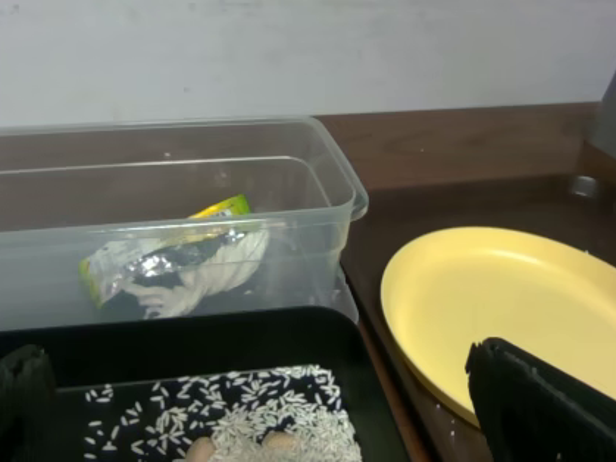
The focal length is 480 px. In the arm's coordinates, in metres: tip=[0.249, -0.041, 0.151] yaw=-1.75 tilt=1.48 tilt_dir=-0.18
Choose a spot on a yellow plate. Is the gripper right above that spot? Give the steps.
Yellow plate: pixel (478, 283)
Where the gripper would land: below the picture
Offset right in the picture ≈ 0.166 m
Offset up in the picture ≈ 0.202 m
Picture right, in the arm's axes = (cos(yaw), sin(yaw)) = (cos(-1.75), sin(-1.75)) = (-0.178, -0.984)
Picture up, in the arm's axes = (-sin(yaw), cos(yaw)) = (0.984, -0.178)
Move = offset right · picture right + offset up · picture up = 0.166 · (-0.178, -0.984) + 0.202 · (0.984, -0.178) = (0.169, -0.199) m
Goal = tip + move = (0.249, -0.041) + (0.169, -0.199) = (0.418, -0.240) m
Distance to move = √(0.169² + (-0.199)²) = 0.261 m
Lined up (within 0.02 m)? 0.261 ≥ 0.02, so no
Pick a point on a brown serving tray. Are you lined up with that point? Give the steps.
Brown serving tray: pixel (575, 211)
Where the gripper would land: below the picture
Offset right in the picture ≈ 0.292 m
Offset up in the picture ≈ 0.300 m
Picture right, in the arm's axes = (cos(yaw), sin(yaw)) = (cos(-1.75), sin(-1.75)) = (-0.178, -0.984)
Picture up, in the arm's axes = (-sin(yaw), cos(yaw)) = (0.984, -0.178)
Move = offset right · picture right + offset up · picture up = 0.292 · (-0.178, -0.984) + 0.300 · (0.984, -0.178) = (0.243, -0.341) m
Goal = tip + move = (0.249, -0.041) + (0.243, -0.341) = (0.492, -0.382) m
Distance to move = √(0.243² + (-0.341)²) = 0.419 m
Lined up (within 0.02 m)? 0.419 ≥ 0.02, so no
